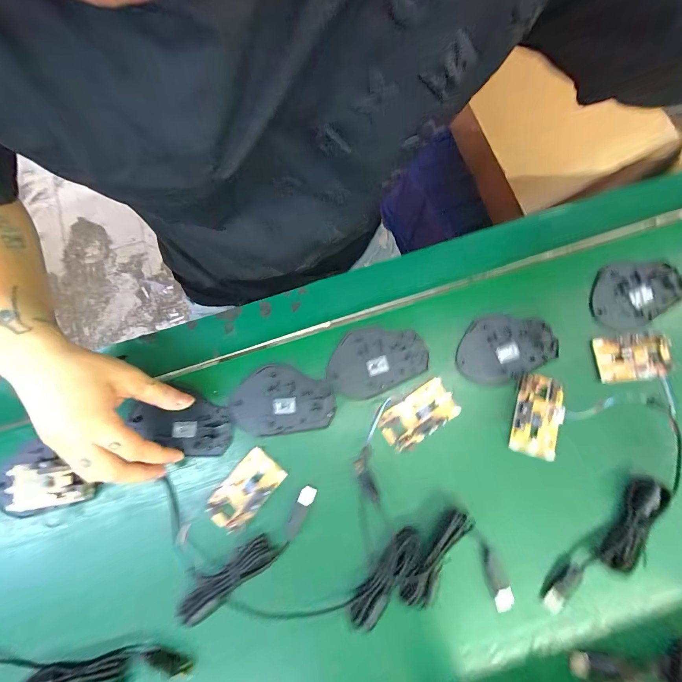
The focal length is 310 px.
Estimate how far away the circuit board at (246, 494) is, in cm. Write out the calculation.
Edges: (273, 459), (215, 524)
True span ≈ 8.8 cm
Span in the image = √((273 − 215)² + (524 − 459)²) = 87 px
Distance from the camera = focal length × true span ÷ span in the image = 310 × 8.8 ÷ 87 = 31.4 cm
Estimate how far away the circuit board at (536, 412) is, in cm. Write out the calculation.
Edges: (548, 376), (530, 457)
True span ≈ 8.6 cm
Span in the image = √((548 − 530)² + (457 − 376)²) = 83 px
Distance from the camera = focal length × true span ÷ span in the image = 310 × 8.6 ÷ 83 = 32.1 cm
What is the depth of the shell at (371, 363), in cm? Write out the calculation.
Edges: (328, 363), (429, 363)
True span ≈ 11.1 cm
Span in the image = 429 − 328 = 101 px
Distance from the camera = focal length × true span ÷ span in the image = 310 × 11.1 ÷ 101 = 34.1 cm
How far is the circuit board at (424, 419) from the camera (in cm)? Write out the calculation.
Edges: (384, 439), (451, 392)
True span ≈ 8.6 cm
Span in the image = √((451 − 384)² + (439 − 392)²) = 82 px
Distance from the camera = focal length × true span ÷ span in the image = 310 × 8.6 ÷ 82 = 32.5 cm
